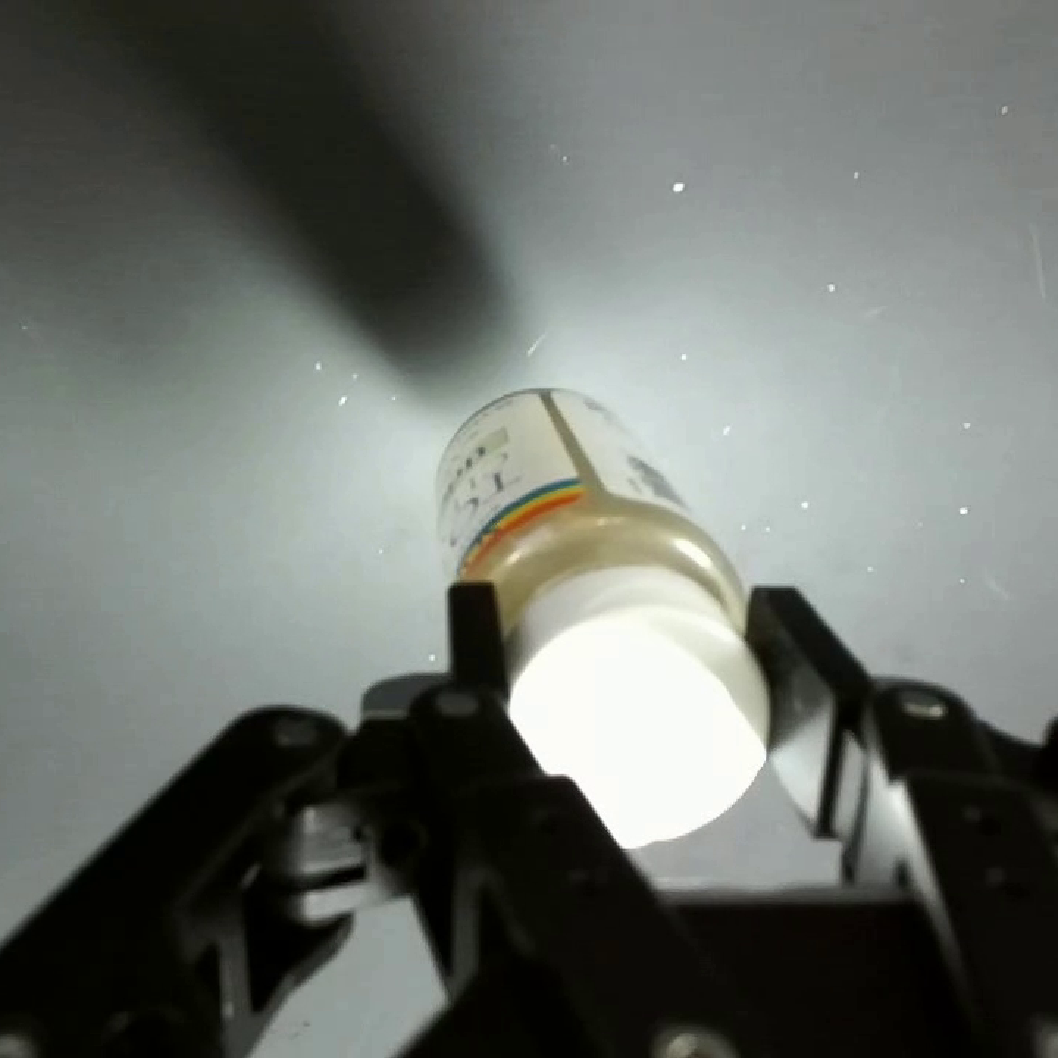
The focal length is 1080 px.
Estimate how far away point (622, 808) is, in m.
0.16
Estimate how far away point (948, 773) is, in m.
0.11
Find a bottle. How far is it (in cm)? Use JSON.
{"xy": [565, 519], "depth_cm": 16.9}
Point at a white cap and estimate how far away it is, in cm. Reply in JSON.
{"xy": [637, 678], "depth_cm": 15.1}
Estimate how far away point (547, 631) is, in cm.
15.2
